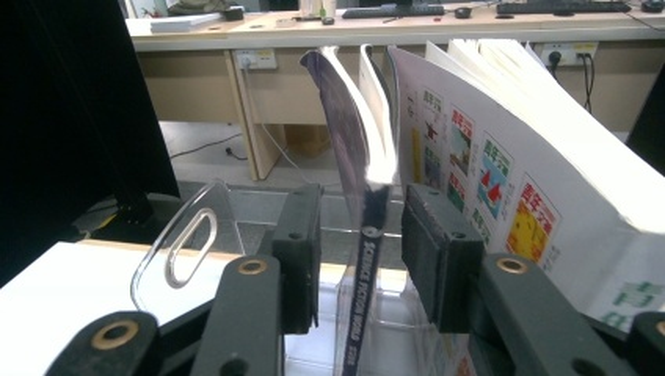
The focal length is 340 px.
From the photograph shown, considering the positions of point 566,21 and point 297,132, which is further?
point 297,132

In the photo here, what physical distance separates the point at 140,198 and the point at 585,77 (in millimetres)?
1868

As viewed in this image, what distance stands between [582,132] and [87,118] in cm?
154.9

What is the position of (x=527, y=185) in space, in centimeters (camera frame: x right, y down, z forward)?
(6.6, -0.1, 11.4)

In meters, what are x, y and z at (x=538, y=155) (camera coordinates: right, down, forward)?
(0.065, -0.010, 0.107)

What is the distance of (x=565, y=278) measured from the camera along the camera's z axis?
0.094m

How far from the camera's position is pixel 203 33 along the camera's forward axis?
1.432 metres

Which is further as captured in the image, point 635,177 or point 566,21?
point 566,21

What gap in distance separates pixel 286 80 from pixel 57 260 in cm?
119.2

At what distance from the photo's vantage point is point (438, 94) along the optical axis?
17.5 centimetres

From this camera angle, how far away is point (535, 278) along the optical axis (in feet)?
0.209

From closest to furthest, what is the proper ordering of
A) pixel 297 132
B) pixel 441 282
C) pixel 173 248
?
pixel 441 282 < pixel 173 248 < pixel 297 132

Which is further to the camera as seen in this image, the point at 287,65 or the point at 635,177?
the point at 287,65

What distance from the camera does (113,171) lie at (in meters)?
1.408

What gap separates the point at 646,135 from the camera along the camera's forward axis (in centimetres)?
106.1

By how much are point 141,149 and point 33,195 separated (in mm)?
392

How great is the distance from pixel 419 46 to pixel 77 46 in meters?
1.212

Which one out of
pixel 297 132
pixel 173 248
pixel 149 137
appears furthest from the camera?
pixel 297 132

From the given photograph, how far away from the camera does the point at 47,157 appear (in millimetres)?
1255

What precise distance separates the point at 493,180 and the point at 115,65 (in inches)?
56.50

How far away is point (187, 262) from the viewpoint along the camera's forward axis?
300 mm

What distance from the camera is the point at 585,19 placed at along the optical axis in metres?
1.163

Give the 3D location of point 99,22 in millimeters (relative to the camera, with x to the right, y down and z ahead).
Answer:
(-779, -556, 1132)
